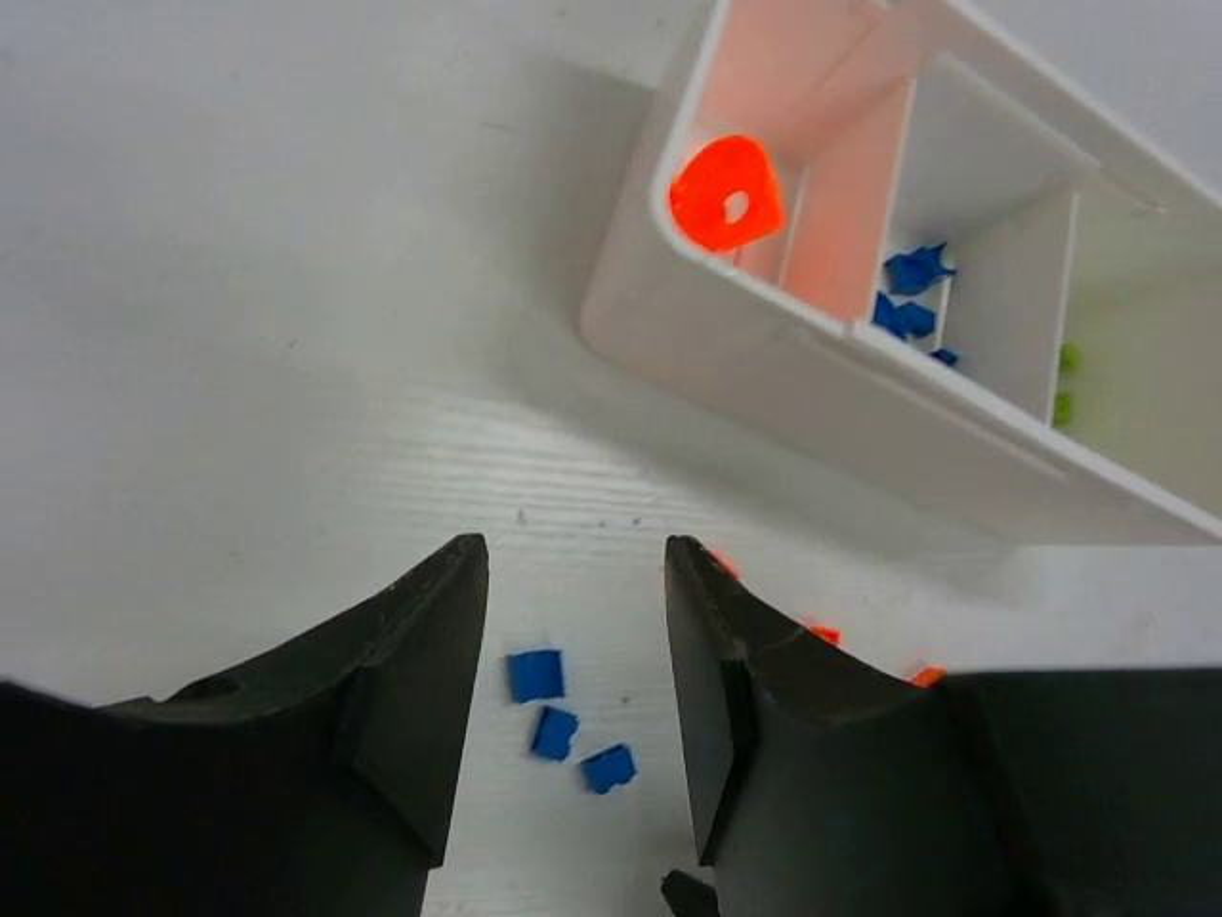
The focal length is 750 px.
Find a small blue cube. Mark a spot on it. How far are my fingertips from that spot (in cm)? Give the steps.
Where the fingertips would meet: at (585, 551), depth: about 14.9 cm
Small blue cube: at (613, 768), depth: about 24.8 cm
Forward = object depth - fingertip depth = 24.8 - 14.9 = 9.9 cm
Right of the fingertips: about 0.5 cm
Down from the fingertips: about 8.3 cm
Straight-line distance = sqrt(forward^2 + right^2 + down^2) = sqrt(9.9^2 + 0.5^2 + 8.3^2) = 12.9 cm
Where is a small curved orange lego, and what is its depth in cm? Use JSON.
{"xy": [732, 172], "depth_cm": 28.6}
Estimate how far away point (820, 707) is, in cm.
6.5
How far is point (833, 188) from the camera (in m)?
0.297
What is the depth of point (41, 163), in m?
0.218
